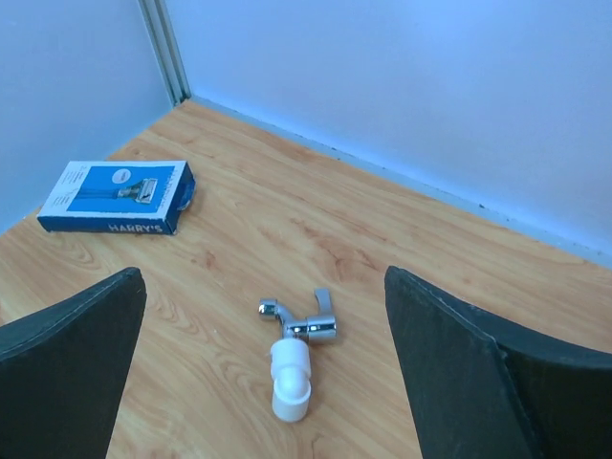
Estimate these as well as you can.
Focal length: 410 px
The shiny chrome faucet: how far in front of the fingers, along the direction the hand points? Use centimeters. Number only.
10.2
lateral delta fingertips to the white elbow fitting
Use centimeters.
right: 2.7
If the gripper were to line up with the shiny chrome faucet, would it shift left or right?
right
